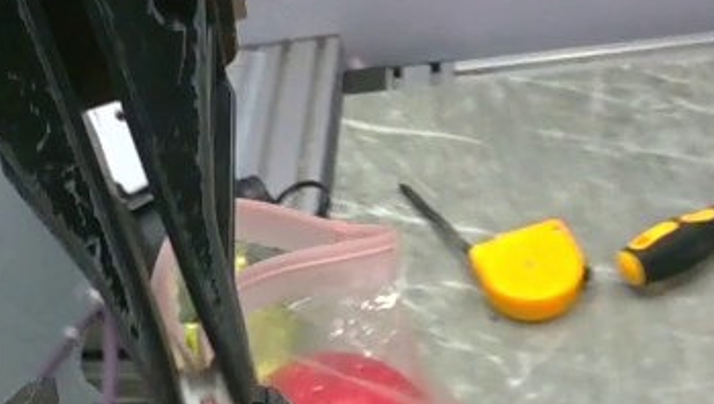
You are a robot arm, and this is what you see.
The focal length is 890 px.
<question>Is it the case that pixel (166,160) is closer to the camera than pixel (298,149)? Yes or no?</question>
<answer>yes</answer>
<question>Is it the case that pixel (292,280) is closer to the camera than pixel (398,145)? Yes or no?</question>
<answer>yes</answer>
<question>Is it the case that pixel (553,207) is closer to the camera than pixel (200,5)? Yes or no?</question>
<answer>no</answer>
<question>Tell me the distance between the camera and pixel (406,219). [centimetres] A rough figure will do. Leave out the unit.</question>
<answer>61</answer>
<question>Say how far pixel (406,219) is from pixel (553,207). [centimetres] A rough figure will do. Leave out the unit.</question>
<answer>9</answer>
